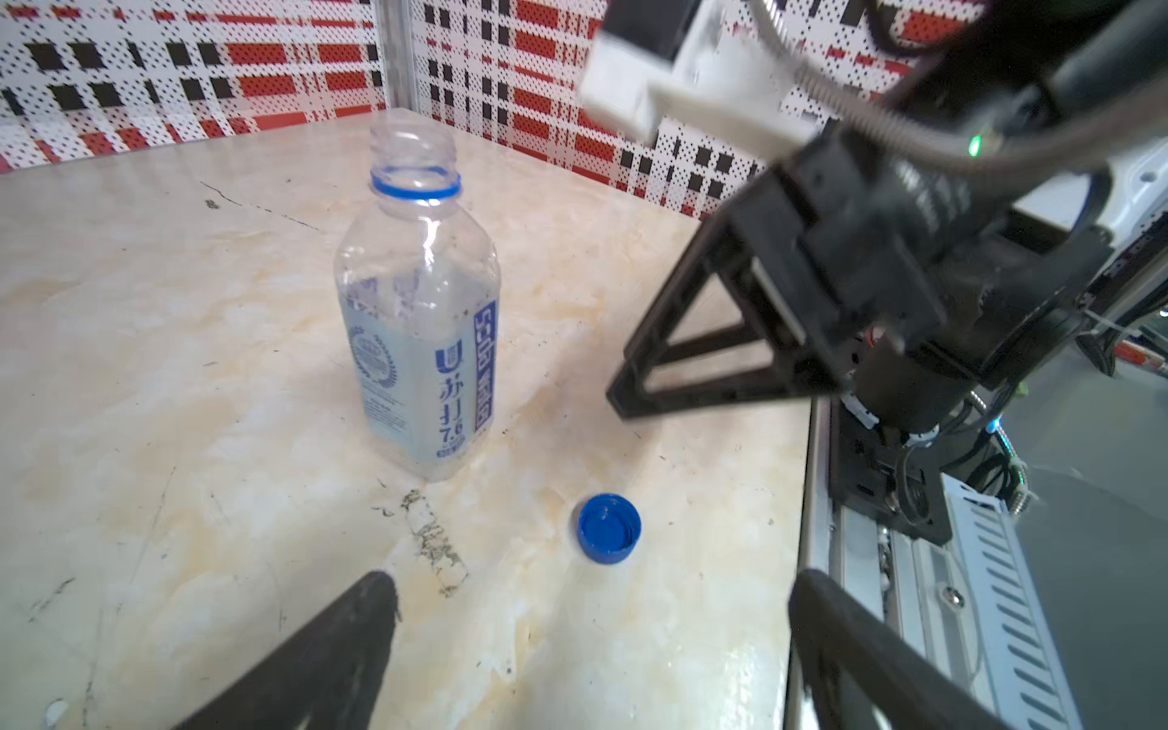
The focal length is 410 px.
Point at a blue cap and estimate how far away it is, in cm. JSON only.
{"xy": [606, 530], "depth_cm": 21.8}
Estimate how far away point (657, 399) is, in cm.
15.7
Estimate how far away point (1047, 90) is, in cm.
11.7
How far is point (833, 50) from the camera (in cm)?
45.4
